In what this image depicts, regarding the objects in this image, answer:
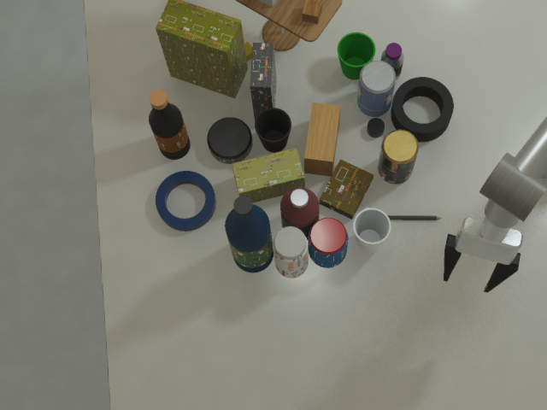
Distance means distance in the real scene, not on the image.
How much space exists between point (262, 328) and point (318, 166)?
12.39 inches

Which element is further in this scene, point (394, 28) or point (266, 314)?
point (394, 28)

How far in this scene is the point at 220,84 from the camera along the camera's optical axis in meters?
1.985

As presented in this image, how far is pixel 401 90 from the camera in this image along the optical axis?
196.4 centimetres

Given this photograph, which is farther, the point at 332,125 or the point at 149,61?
the point at 149,61

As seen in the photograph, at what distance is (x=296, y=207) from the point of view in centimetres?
179.5

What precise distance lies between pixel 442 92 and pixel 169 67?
52.2cm

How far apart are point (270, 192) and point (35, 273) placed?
1123 mm

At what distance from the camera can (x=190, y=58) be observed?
1916 mm

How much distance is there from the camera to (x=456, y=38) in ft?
6.707

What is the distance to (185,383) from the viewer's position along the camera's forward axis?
1863 mm

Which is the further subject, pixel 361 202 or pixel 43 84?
pixel 43 84

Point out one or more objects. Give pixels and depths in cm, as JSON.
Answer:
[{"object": "box", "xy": [262, 77], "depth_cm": 185.3}, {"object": "can", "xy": [230, 140], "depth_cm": 196.1}]

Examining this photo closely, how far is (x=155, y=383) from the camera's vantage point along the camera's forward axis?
186.5 centimetres

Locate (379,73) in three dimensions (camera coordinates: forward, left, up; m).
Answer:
(1.896, -0.193, 0.239)

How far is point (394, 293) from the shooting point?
1.898 meters

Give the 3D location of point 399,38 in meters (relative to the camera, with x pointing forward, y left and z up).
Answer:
(2.049, -0.249, 0.330)

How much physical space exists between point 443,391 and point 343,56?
26.04 inches
